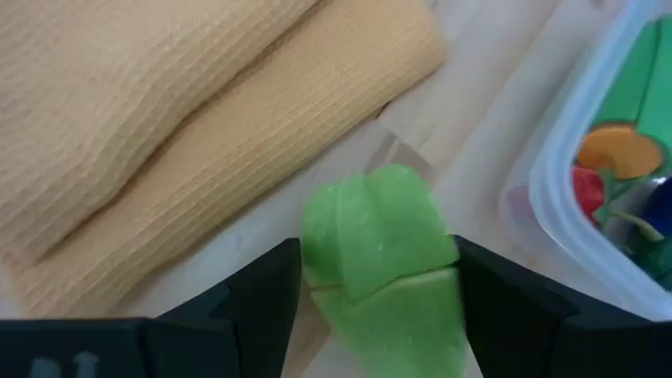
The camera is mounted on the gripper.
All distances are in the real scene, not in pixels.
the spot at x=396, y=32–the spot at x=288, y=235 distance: 96mm.
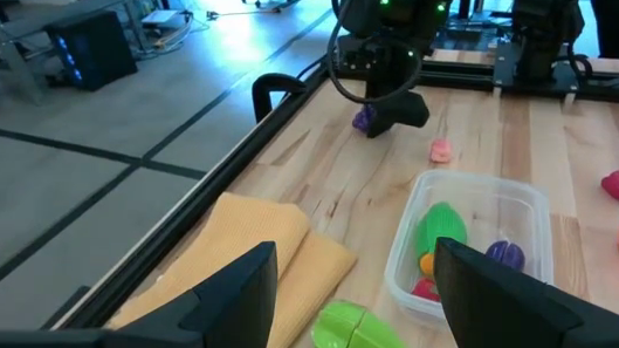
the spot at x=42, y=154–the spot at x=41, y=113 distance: 694mm.
